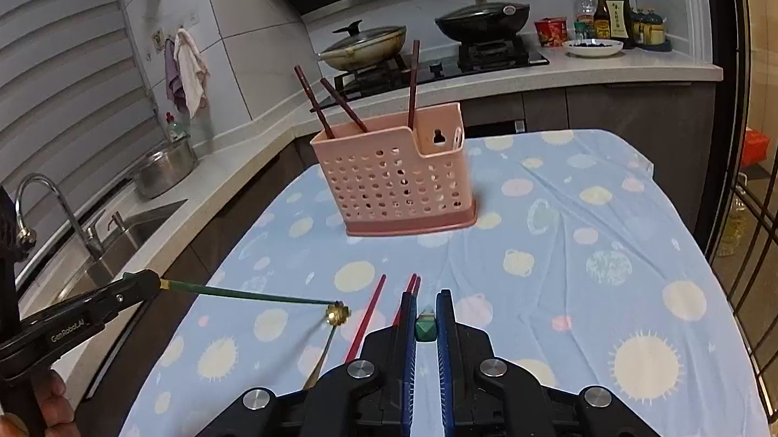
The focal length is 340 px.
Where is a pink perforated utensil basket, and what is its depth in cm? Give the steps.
Pixel: (393, 179)
Edges: (383, 115), (403, 235)
Span in pixels = √((403 − 383)² + (235 − 115)²) = 122 px
Actual span ≈ 15.8 cm
Distance = focal length × actual span ÷ span in pixels = 340 × 15.8 ÷ 122 = 44.0 cm
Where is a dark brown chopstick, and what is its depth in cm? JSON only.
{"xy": [338, 98], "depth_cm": 40.7}
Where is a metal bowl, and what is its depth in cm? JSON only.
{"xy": [169, 165], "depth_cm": 82.1}
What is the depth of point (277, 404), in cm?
6.0
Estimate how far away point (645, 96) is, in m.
0.739
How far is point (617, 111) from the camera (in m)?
0.785
